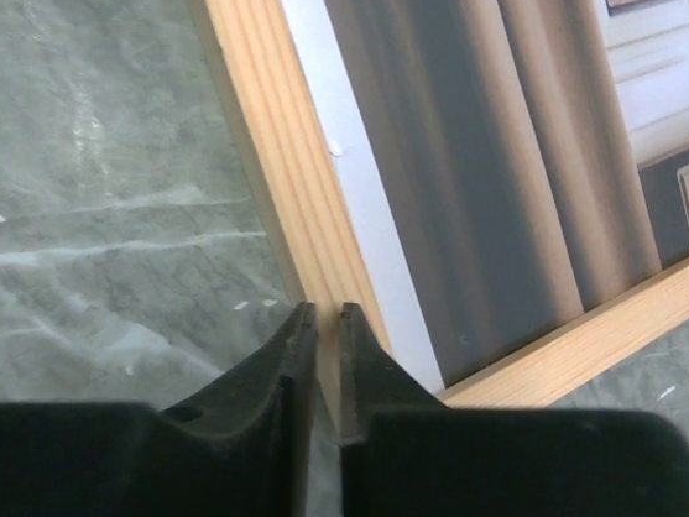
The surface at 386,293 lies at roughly seventeen centimetres from the camera.
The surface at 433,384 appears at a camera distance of eighteen centimetres.
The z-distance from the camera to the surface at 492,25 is eighteen centimetres.
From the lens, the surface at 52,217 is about fourteen centimetres away.
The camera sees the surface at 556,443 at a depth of three centimetres.
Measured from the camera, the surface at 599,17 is twenty centimetres away.
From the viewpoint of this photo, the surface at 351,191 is sixteen centimetres away.
